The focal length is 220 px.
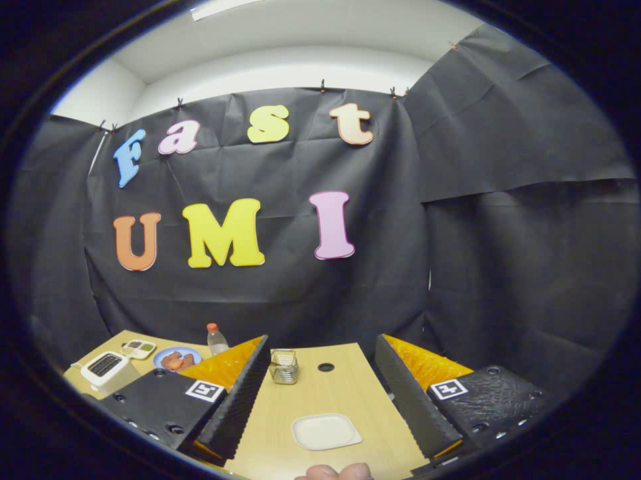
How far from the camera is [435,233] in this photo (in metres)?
0.82

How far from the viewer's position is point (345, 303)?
912 mm

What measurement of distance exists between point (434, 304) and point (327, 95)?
1.28 metres

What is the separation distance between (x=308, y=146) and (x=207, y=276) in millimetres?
793

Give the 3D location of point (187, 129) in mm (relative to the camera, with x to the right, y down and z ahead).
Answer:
(-684, -652, 791)

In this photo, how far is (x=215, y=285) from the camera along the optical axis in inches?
33.02

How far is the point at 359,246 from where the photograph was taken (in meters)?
0.90

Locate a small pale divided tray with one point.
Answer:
(139, 348)

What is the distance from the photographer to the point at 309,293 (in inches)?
34.74

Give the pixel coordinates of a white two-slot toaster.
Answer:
(105,369)

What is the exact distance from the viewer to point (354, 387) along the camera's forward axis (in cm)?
47.3

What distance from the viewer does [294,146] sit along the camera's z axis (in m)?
0.87

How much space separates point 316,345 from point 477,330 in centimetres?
70.8

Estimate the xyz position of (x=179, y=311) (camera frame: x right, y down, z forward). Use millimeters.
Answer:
(-664, 381, 796)

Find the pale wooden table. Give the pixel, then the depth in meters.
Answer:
[352, 391], 0.456 meters

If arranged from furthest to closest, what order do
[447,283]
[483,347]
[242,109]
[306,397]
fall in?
[242,109]
[447,283]
[483,347]
[306,397]

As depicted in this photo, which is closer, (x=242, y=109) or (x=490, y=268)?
(x=490, y=268)

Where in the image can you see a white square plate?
(326, 432)

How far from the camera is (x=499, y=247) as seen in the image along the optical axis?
497 mm

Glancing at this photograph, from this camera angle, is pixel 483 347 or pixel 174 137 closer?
pixel 483 347

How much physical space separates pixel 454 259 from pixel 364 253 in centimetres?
38.1
